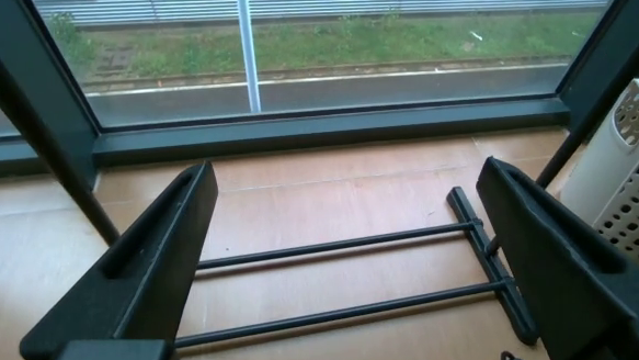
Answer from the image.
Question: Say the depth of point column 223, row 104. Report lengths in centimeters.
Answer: The camera is 105.3 cm from point column 223, row 104.

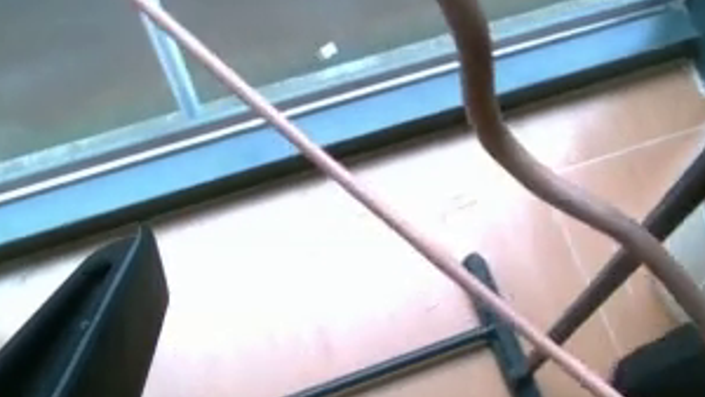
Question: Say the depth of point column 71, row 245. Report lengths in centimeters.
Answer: The camera is 124.5 cm from point column 71, row 245.

